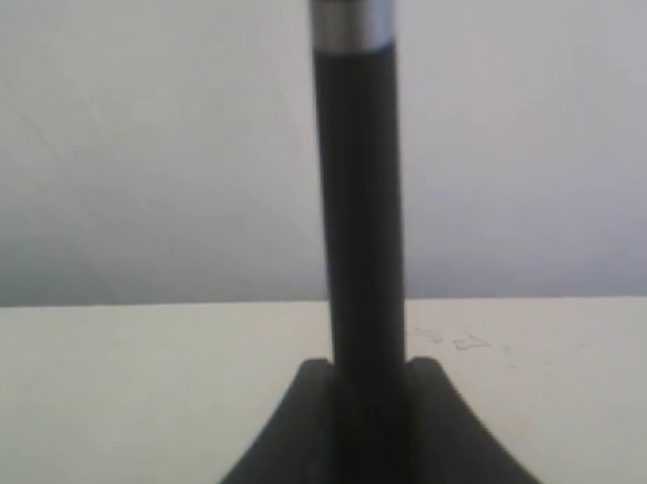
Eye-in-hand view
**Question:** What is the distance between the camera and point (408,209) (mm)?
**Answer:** 497 millimeters

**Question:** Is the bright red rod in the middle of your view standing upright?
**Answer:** It's upright, but black, not red.

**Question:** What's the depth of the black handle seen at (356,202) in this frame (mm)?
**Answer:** 83 millimeters

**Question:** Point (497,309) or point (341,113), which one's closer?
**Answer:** point (341,113)

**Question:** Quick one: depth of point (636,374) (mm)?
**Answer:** 370 millimeters

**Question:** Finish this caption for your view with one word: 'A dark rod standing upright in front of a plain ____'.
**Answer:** wall

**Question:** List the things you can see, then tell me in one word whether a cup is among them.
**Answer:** No

